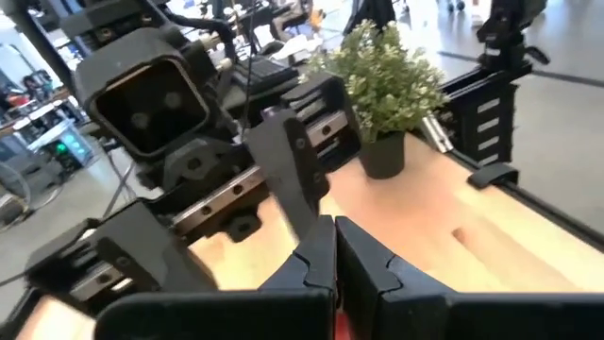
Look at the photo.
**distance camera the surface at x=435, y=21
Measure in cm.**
393.8 cm

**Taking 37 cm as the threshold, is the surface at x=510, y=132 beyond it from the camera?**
yes

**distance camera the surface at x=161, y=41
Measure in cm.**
15.0 cm

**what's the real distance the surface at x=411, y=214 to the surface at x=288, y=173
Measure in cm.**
30.3 cm

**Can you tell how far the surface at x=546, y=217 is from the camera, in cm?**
32.8 cm

